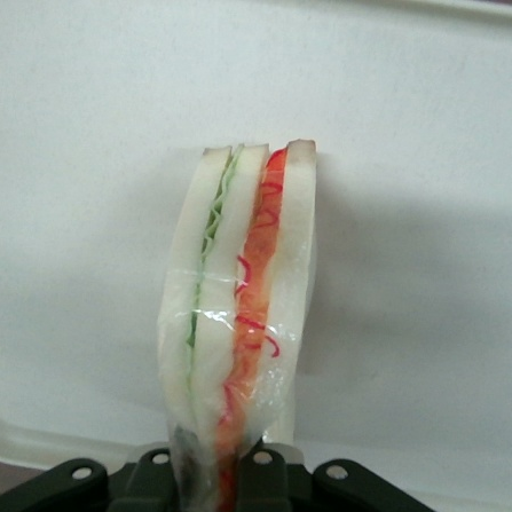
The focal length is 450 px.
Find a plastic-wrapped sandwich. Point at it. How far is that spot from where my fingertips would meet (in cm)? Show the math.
Where the fingertips would meet: pixel (225, 423), depth ≈ 16.3 cm
Plastic-wrapped sandwich: pixel (234, 304), depth ≈ 14.2 cm
Ahead = object depth − fingertip depth = 14.2 − 16.3 = -2.1 cm
Right of the fingertips ≈ 0.4 cm
Down from the fingertips ≈ -4.5 cm
Straight-line distance = √(ahead² + right² + down²) = √((-2.1)² + 0.4² + (-4.5)²) = 5.0 cm
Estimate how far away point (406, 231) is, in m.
0.209
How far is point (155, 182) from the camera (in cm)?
21.0
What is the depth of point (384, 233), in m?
0.210
